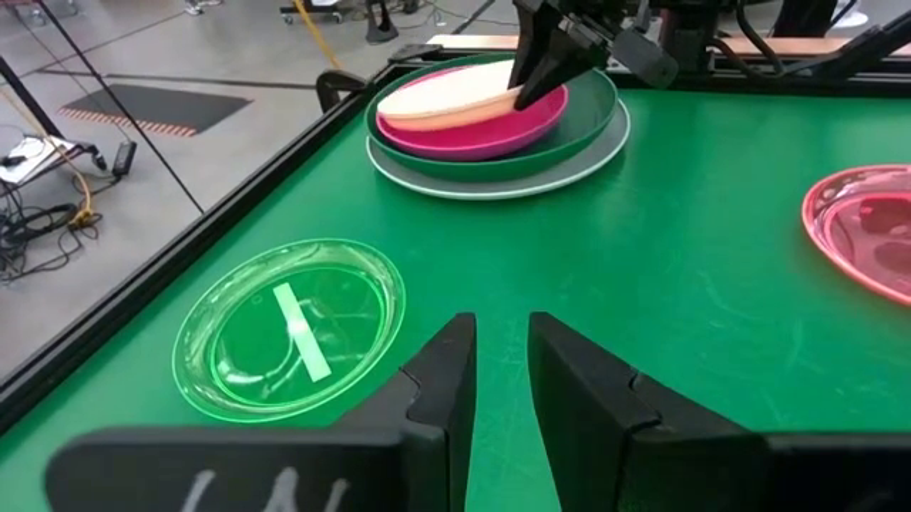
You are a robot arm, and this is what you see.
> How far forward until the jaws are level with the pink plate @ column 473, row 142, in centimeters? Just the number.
32.1
